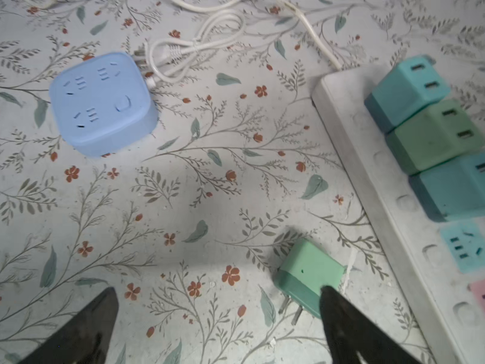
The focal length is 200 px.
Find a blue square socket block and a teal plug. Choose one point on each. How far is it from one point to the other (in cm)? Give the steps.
Blue square socket block: pixel (412, 86), depth ≈ 16.2 cm
Teal plug: pixel (309, 269), depth ≈ 17.1 cm
Difference in the image plane ≈ 16.0 cm
Depth difference = 17.1 − 16.2 = 0.9 cm
Total distance = √(difference in the image plane² + depth difference²) = √(16.0² + 0.9²) = 16.0 cm
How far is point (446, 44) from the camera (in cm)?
27.1
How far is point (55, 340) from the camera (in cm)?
6.5
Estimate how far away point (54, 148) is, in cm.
23.3
